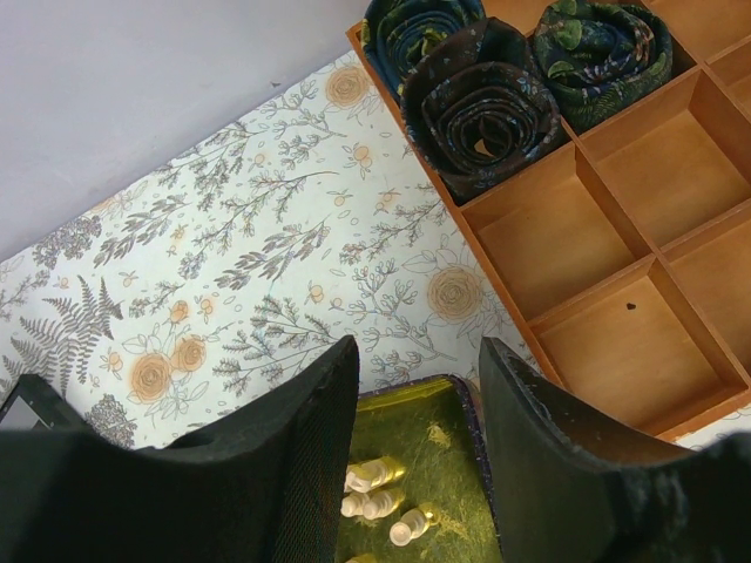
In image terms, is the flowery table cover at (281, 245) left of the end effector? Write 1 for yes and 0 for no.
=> 1
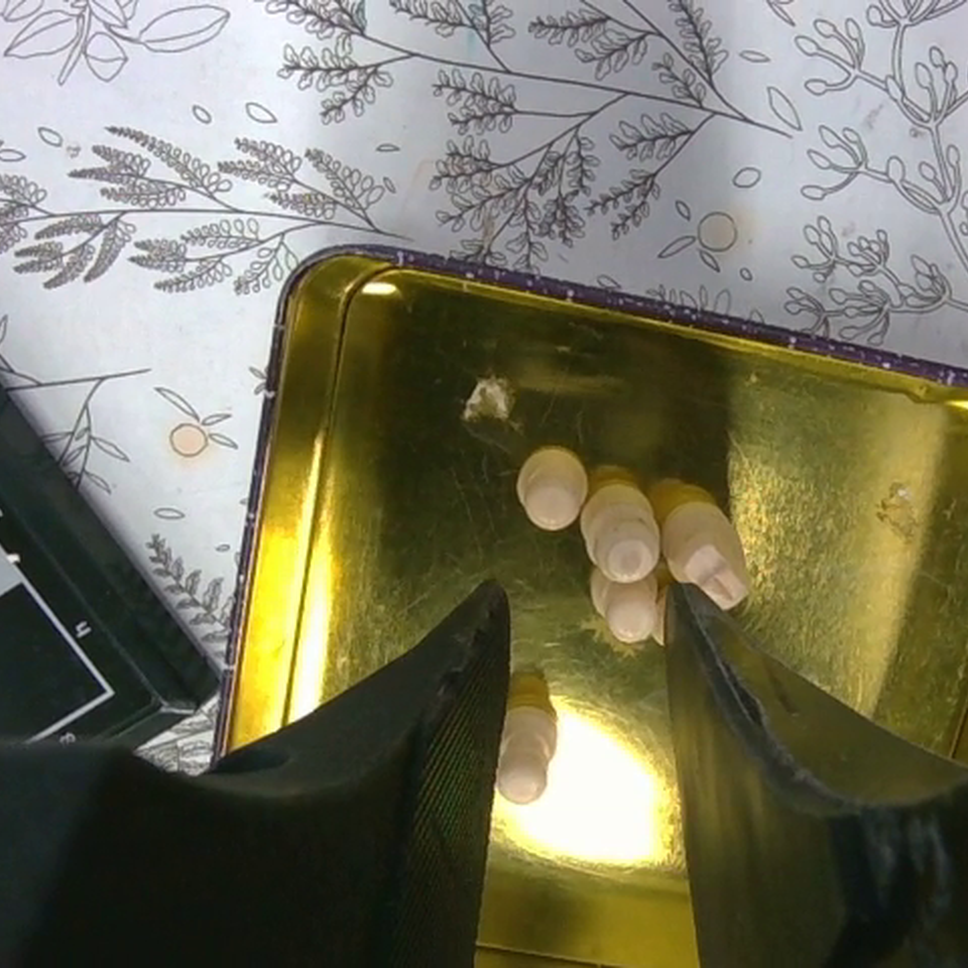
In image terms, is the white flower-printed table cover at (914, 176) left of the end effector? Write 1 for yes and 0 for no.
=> 0
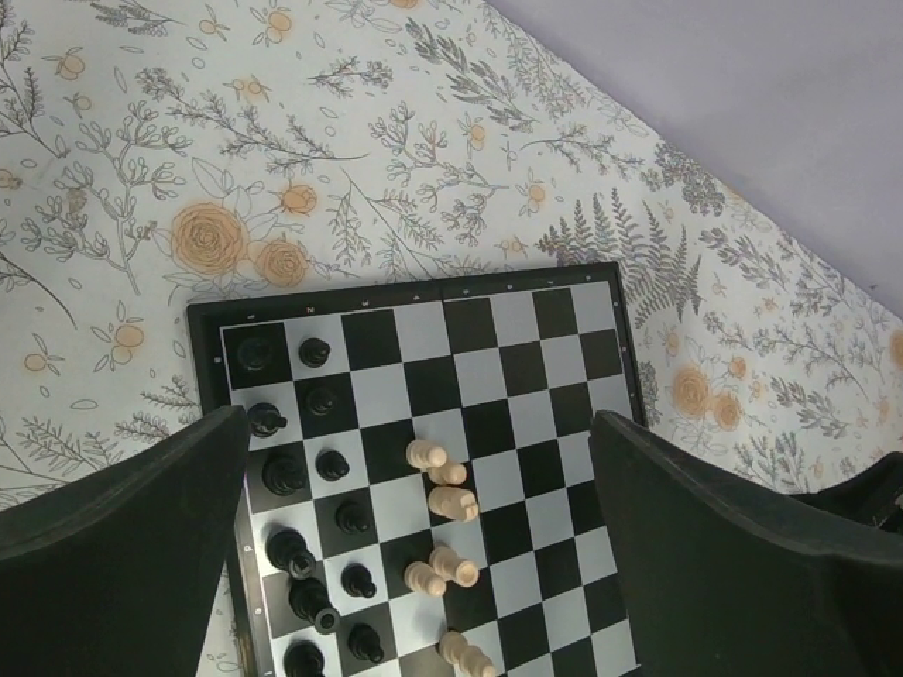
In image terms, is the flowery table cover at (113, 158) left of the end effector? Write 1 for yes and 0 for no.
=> 1
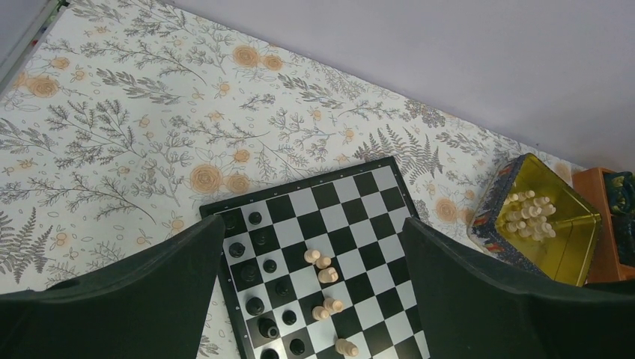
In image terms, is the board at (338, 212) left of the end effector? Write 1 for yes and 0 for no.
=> 0
